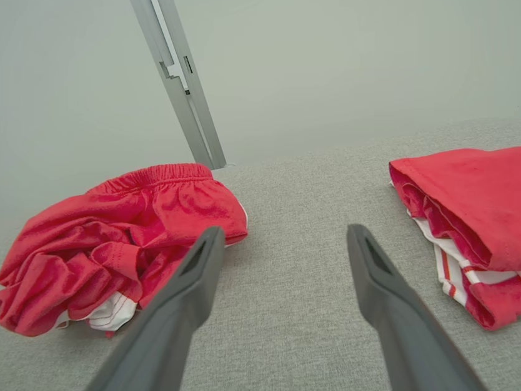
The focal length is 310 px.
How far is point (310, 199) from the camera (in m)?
0.345
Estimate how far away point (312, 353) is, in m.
0.206
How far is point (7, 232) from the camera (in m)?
0.455
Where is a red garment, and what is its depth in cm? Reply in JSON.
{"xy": [103, 246], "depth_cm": 23.5}
